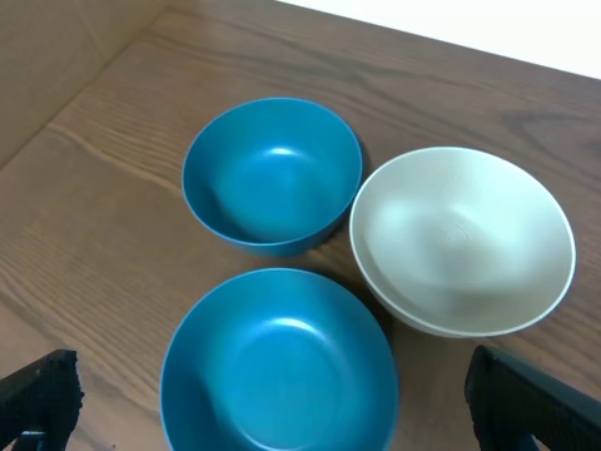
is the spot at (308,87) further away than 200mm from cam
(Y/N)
Y
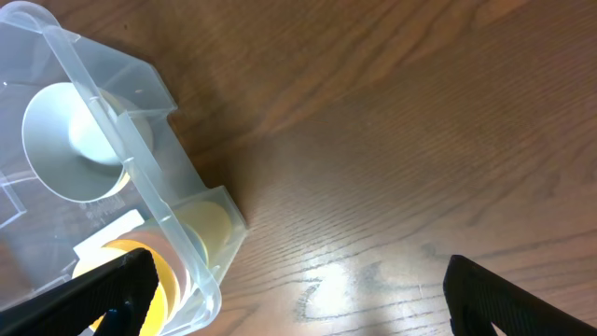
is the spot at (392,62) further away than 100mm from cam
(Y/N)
Y
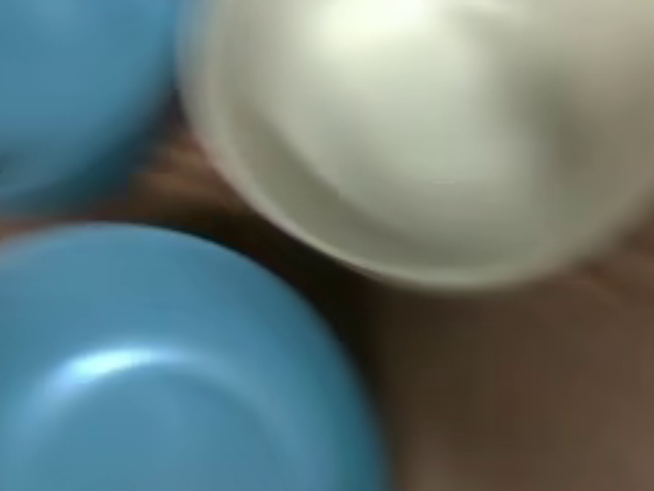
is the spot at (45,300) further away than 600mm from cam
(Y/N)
N
